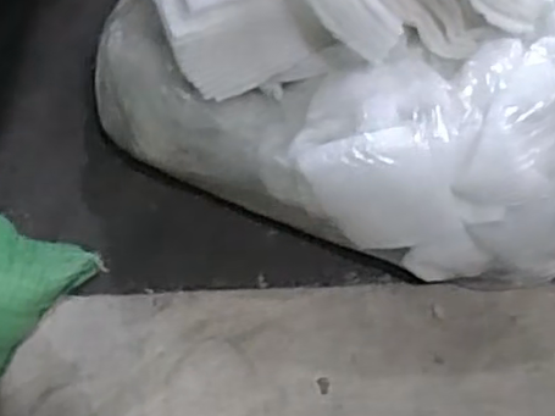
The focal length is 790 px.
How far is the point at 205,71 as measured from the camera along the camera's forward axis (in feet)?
3.915

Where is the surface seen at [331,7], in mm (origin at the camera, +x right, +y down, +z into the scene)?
(76, -283, 1102)

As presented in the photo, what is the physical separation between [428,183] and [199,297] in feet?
1.487

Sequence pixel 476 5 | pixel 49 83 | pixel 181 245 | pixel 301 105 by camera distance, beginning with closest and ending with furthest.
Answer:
pixel 476 5, pixel 301 105, pixel 181 245, pixel 49 83

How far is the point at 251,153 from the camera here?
4.110ft

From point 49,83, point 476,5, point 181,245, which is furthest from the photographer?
point 49,83

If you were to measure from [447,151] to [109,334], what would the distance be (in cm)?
63.0

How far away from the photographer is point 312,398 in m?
1.286

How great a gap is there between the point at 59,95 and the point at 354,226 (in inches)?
27.88

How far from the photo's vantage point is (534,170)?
1169mm

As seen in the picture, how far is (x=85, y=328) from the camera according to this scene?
1.340 metres

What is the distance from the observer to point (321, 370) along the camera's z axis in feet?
4.305

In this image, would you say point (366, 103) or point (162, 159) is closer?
point (366, 103)

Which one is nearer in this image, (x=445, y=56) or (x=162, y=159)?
(x=445, y=56)

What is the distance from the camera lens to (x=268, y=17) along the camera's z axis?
1.166 metres

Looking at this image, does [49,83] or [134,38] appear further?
[49,83]

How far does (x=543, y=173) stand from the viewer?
1.172 metres

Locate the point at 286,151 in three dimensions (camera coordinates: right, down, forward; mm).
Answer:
(13, -85, 1185)

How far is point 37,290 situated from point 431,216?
1.949 ft

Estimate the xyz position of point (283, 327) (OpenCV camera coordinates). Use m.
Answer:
(0.010, 0.199, 1.351)

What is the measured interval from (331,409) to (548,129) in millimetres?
541

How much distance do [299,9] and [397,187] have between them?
306 millimetres

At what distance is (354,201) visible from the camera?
122.6 cm
